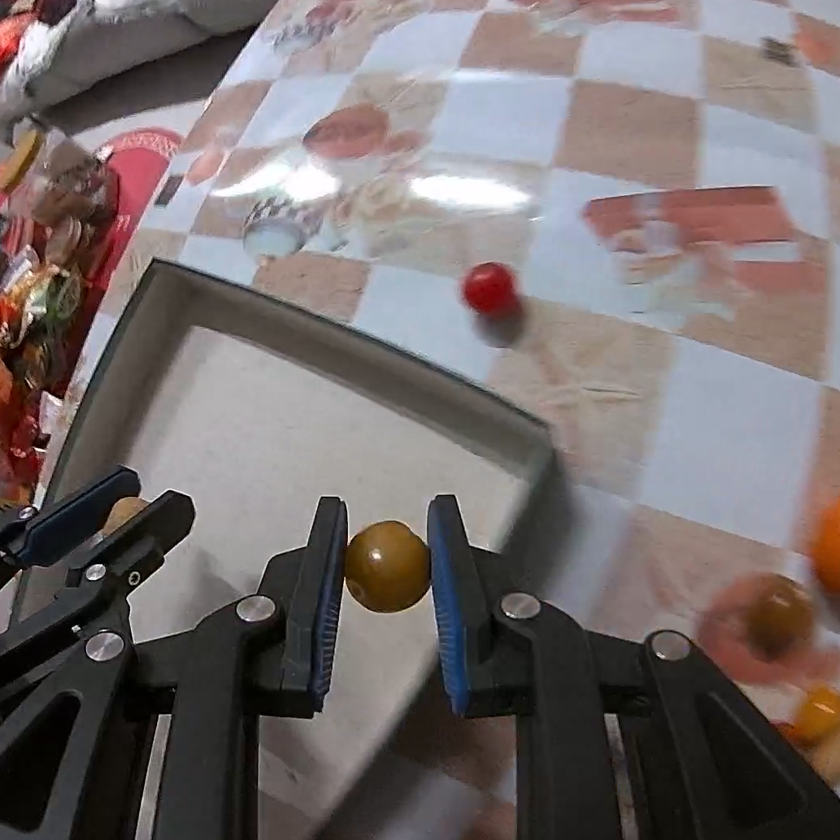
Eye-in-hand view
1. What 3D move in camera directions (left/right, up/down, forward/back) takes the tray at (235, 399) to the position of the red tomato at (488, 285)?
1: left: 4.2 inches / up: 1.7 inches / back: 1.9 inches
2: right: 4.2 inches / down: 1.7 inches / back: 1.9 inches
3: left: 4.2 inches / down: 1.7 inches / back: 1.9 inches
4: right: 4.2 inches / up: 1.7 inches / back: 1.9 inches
4
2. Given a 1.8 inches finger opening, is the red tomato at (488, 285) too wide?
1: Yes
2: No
2
